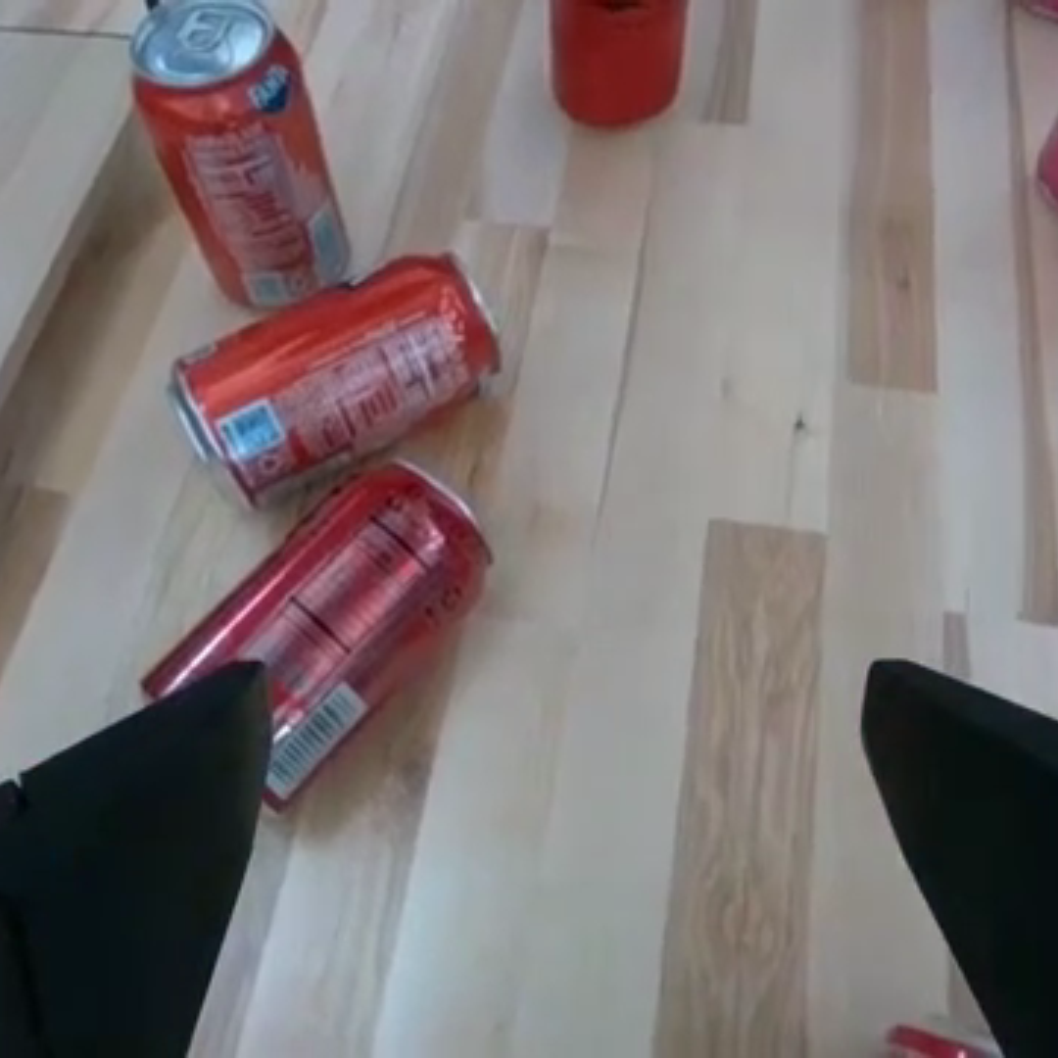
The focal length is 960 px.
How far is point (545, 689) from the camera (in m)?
0.35
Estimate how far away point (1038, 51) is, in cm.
50.9
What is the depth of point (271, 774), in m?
0.29
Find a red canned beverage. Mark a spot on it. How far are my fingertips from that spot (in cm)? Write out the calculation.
Where the fingertips would meet: pixel (569, 704), depth ~ 11.0 cm
Red canned beverage: pixel (301, 395), depth ~ 34.2 cm
Ahead = object depth - fingertip depth = 34.2 - 11.0 = 23.2 cm
Right of the fingertips ~ -7.5 cm
Down from the fingertips ~ -7.0 cm
Total distance = sqrt(ahead**2 + right**2 + down**2) = sqrt(23.2**2 + (-7.5)**2 + (-7.0)**2) = 25.4 cm
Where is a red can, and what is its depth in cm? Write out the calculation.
Location: (595, 60)
Edge pixels: (551, 63), (680, 63)
Size in pixels = 680 - 551 = 129 px
Real size ~ 6.2 cm
Distance from the camera = focal length * real size / size in pixels = 960 * 6.2 / 129 = 46.1 cm
